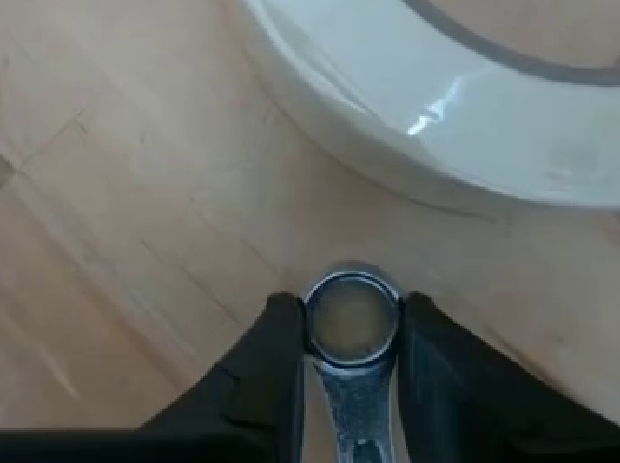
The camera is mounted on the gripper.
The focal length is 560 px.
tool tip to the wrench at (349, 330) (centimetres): 1
